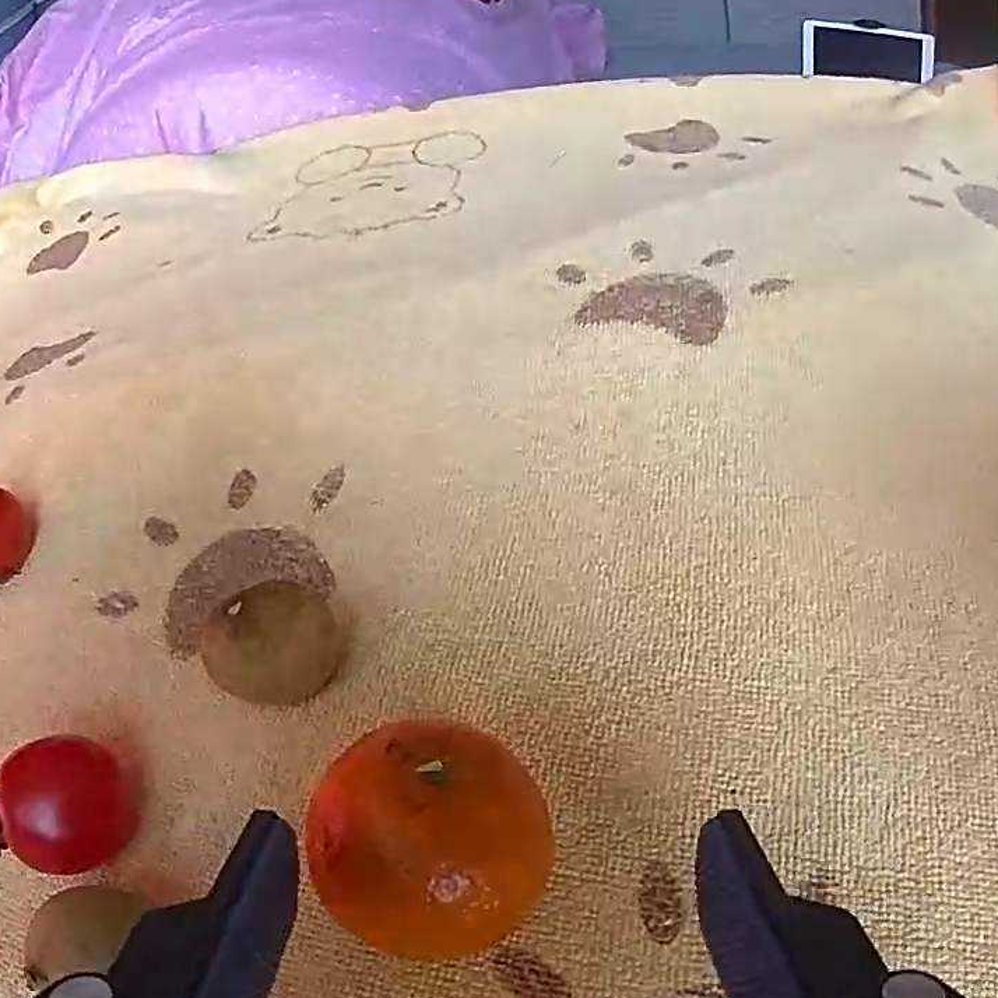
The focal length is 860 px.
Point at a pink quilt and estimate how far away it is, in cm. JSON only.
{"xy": [276, 32], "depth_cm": 87.9}
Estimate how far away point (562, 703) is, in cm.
17.0
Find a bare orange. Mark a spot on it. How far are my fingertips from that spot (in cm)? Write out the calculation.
Where the fingertips would meet: at (496, 853), depth ≈ 12.9 cm
Bare orange: at (431, 839), depth ≈ 12.4 cm
Forward = object depth - fingertip depth = 12.4 - 12.9 = -0.5 cm
Right of the fingertips ≈ -1.0 cm
Down from the fingertips ≈ -0.4 cm
Total distance = √(forward² + right² + down²) = √((-0.5)² + (-1.0)² + (-0.4)²) = 1.2 cm
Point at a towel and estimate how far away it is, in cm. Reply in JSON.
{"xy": [779, 468], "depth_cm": 19.9}
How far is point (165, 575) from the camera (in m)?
0.216
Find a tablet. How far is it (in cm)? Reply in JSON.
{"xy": [865, 48], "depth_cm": 104.6}
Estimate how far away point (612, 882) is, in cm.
14.5
